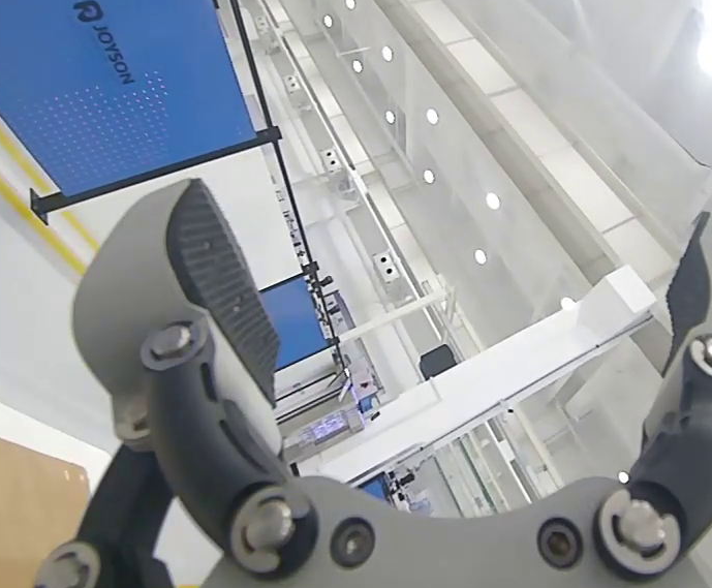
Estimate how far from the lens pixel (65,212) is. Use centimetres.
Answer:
258.5 cm.
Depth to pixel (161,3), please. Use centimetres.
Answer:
189.2 cm.
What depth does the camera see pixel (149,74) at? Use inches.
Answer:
83.7 in.
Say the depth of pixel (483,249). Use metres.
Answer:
8.346 m.
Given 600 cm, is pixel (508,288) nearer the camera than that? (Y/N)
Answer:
N.
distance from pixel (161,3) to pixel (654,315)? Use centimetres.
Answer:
648.9 cm.
